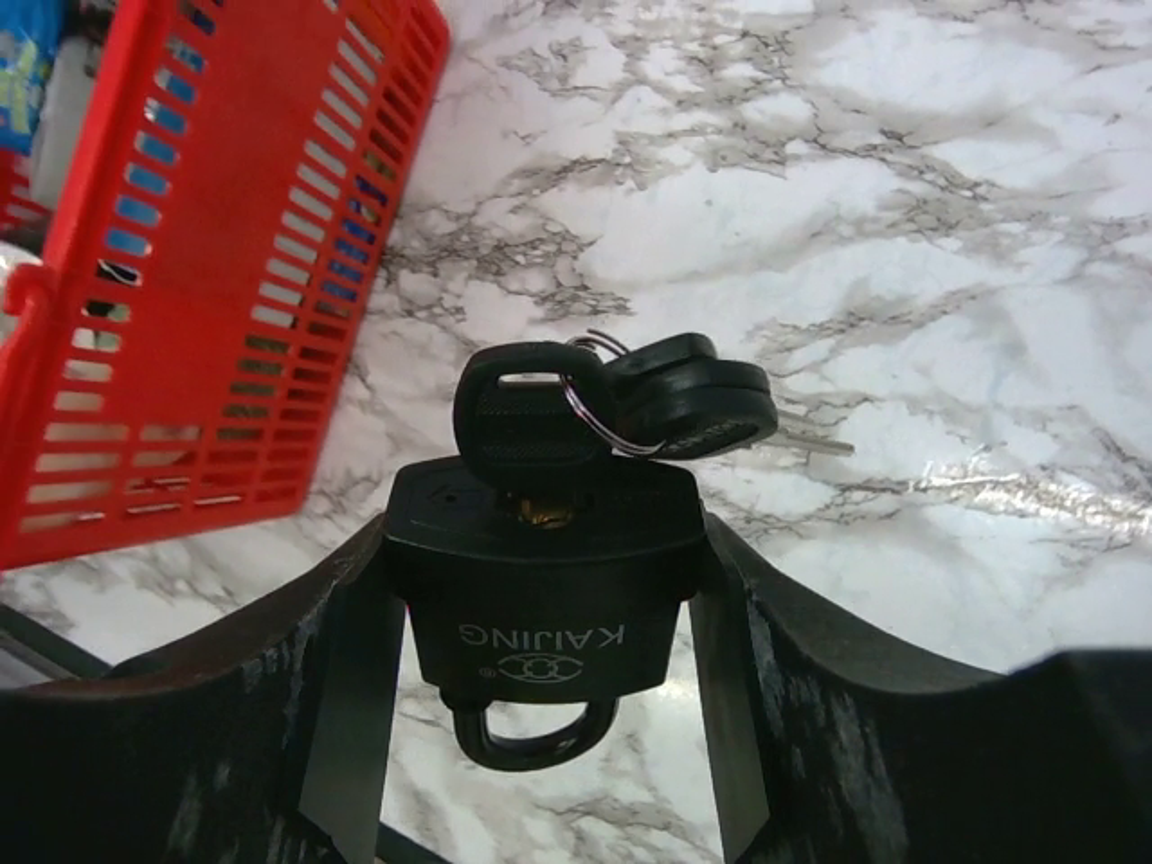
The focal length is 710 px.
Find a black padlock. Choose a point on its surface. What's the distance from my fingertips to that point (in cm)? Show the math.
Where the fingertips would meet: pixel (551, 529), depth ≈ 14.9 cm
Black padlock: pixel (533, 611), depth ≈ 12.7 cm
Forward = object depth − fingertip depth = 12.7 − 14.9 = -2.2 cm
Right of the fingertips ≈ -0.2 cm
Down from the fingertips ≈ 1.2 cm
Distance = √(forward² + right² + down²) = √((-2.2)² + (-0.2)² + 1.2²) = 2.5 cm
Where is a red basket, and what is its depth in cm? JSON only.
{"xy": [245, 152], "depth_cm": 37.8}
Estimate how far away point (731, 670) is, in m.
0.101
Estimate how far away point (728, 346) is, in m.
0.423
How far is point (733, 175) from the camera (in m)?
0.432
